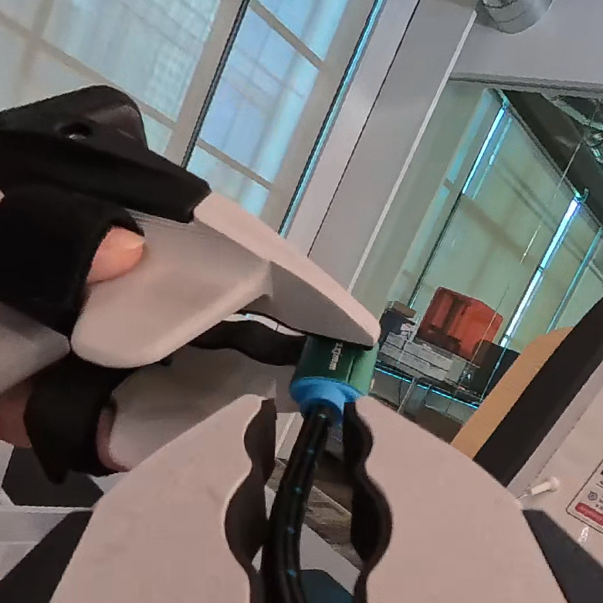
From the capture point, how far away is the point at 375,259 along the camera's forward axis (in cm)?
390.8

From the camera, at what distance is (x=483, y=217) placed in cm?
504.2

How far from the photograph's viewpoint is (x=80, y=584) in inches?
3.01

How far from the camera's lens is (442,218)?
15.555ft

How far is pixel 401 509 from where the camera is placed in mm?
90

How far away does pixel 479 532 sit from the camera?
84 mm
